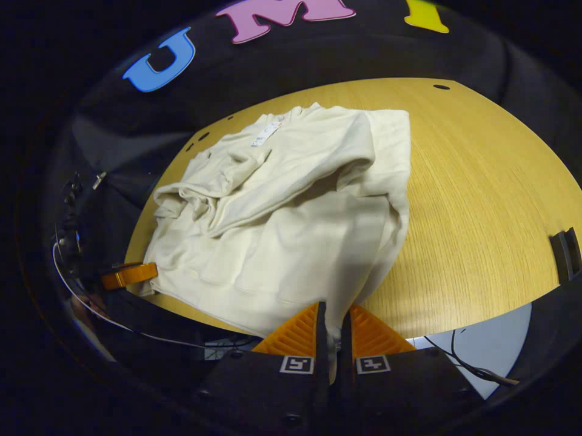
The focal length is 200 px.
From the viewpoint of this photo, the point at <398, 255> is 165 millimeters away.
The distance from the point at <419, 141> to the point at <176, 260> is 450 millimeters.
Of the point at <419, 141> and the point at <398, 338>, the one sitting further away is the point at <419, 141>.
